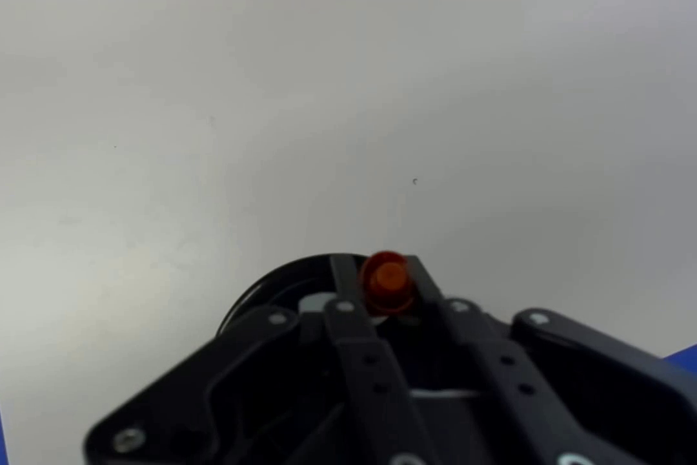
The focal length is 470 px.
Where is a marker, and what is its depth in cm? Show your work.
Position in the image: (388, 285)
Endpoints: (363, 289), (411, 278)
Apparent span = √((411 - 363)² + (289 - 278)²) = 49 px
Real span ≈ 1.5 cm
Distance from the camera = focal length × real span / apparent span = 470 × 1.5 / 49 = 14.4 cm
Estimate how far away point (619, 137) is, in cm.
31.1
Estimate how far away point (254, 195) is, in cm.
30.0
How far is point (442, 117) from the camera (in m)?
0.316
